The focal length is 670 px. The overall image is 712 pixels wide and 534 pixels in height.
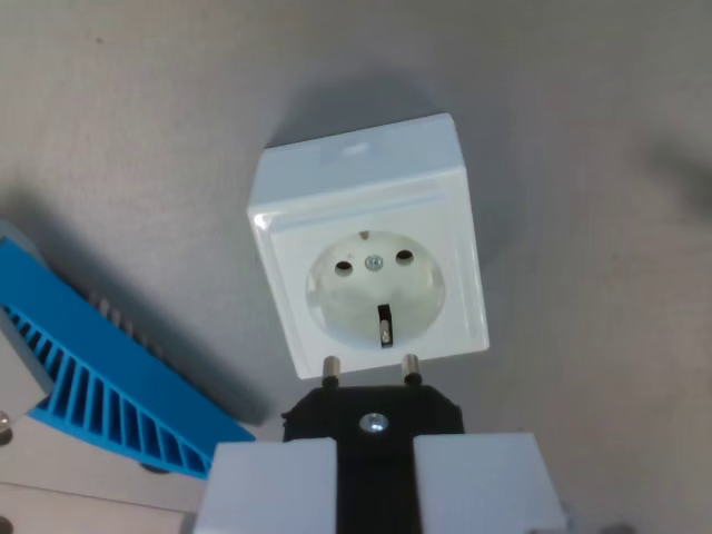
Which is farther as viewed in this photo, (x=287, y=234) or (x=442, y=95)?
(x=442, y=95)

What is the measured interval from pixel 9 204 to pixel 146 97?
64 millimetres

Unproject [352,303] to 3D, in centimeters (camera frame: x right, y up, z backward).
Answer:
(-0.2, -0.7, -21.1)

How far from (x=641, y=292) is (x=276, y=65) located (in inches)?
6.05

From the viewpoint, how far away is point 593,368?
26.9 cm

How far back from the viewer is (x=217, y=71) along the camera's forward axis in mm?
211

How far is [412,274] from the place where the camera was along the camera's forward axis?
0.679ft

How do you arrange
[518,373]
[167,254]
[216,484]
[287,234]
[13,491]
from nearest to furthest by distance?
[216,484] < [287,234] < [167,254] < [518,373] < [13,491]

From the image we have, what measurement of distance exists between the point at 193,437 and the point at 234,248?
0.231ft

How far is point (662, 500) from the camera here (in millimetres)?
306

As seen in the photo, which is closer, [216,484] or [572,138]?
[216,484]

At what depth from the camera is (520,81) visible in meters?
0.213

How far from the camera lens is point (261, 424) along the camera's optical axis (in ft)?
0.926

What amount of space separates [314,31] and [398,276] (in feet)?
0.258

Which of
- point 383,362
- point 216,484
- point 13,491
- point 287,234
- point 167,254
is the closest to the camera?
point 216,484

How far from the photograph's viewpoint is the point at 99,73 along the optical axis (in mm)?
211

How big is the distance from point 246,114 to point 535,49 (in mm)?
92

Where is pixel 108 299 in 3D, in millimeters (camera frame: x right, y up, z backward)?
(-92, -7, -252)

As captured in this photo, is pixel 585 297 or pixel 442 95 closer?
pixel 442 95

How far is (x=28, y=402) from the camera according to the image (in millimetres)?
225

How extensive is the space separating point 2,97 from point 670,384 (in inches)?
10.38

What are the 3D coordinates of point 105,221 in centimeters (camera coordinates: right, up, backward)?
(-8.8, 2.1, -23.6)

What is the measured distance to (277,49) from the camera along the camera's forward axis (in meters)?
0.208
